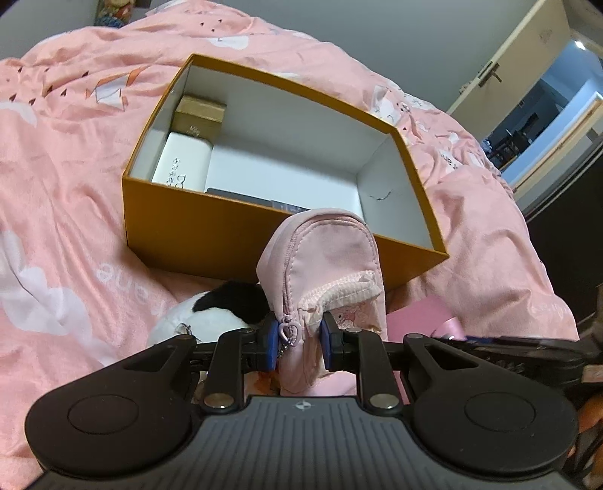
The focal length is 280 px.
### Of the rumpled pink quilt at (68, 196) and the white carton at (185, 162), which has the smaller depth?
The rumpled pink quilt

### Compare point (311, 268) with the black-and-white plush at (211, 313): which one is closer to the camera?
Point (311, 268)

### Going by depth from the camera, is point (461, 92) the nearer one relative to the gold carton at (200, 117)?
No

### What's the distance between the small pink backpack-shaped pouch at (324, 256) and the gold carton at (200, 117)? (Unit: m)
0.241 meters

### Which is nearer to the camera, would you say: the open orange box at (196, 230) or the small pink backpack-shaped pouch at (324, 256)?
The small pink backpack-shaped pouch

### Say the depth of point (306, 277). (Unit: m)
0.143 meters

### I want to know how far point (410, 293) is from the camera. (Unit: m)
0.309 meters

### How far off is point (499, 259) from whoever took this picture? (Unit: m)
0.282 meters

